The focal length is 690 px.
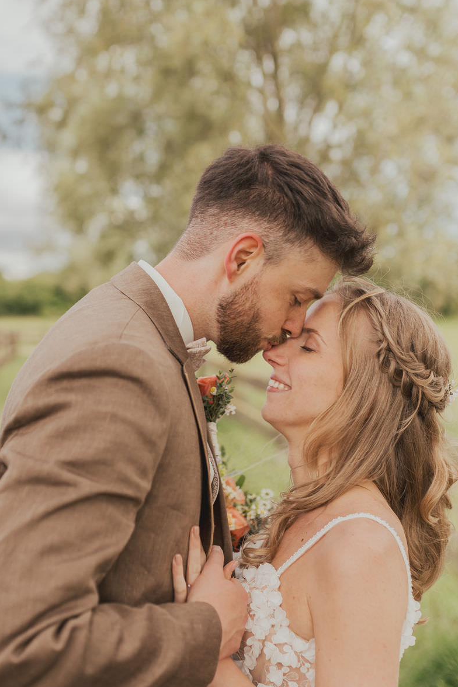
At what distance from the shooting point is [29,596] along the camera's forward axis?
1369mm

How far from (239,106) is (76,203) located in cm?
457

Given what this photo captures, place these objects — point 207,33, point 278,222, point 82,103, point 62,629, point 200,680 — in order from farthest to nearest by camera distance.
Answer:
point 82,103 > point 207,33 > point 278,222 > point 200,680 > point 62,629

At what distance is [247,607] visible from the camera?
221 cm

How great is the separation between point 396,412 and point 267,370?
10.6m

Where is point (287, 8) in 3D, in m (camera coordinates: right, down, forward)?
(1.04, -6.00, 12.28)

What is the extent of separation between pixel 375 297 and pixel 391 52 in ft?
36.1

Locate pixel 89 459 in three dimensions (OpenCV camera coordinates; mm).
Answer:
(-294, 244, 1442)

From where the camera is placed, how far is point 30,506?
4.62 ft

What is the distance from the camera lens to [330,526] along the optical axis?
7.04 ft

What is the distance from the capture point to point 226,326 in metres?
2.23

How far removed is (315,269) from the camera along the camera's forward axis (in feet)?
7.77

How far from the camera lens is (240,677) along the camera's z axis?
6.66 ft

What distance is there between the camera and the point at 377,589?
195 centimetres

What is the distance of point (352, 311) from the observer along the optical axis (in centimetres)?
254

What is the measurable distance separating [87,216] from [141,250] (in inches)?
54.1

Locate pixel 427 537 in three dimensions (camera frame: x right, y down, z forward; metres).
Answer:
(0.77, 0.75, 2.66)

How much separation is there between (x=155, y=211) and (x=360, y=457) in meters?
11.9

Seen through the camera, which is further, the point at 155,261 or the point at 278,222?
the point at 155,261

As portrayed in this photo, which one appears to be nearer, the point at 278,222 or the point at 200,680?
the point at 200,680

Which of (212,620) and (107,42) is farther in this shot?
(107,42)

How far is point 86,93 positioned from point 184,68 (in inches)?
81.5

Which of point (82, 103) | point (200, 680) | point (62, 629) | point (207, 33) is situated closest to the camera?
point (62, 629)
